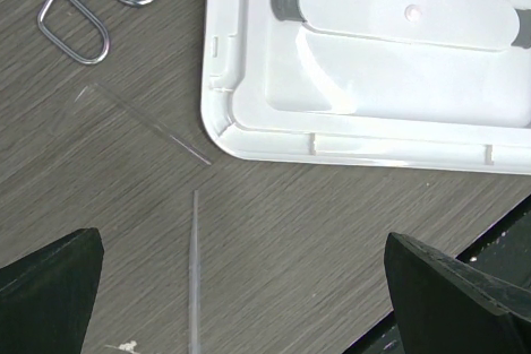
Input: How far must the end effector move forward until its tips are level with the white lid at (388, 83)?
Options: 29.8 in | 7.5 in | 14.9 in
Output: 7.5 in
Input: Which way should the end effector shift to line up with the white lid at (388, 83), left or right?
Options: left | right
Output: right
